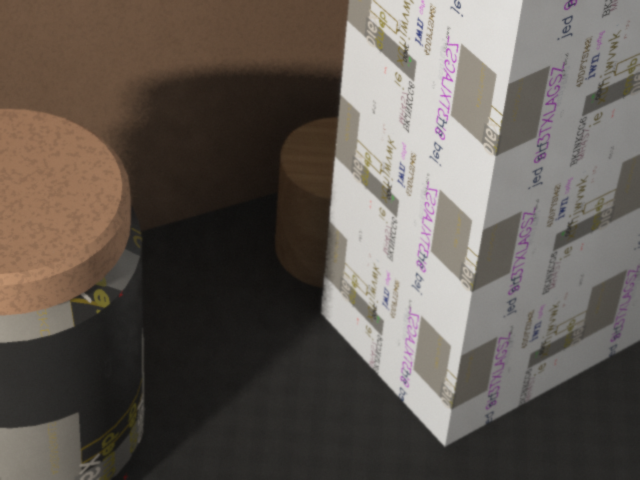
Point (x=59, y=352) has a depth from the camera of 46.8 centimeters.
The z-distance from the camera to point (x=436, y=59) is 47.3 centimeters.
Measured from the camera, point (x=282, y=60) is 58.6 centimeters away.
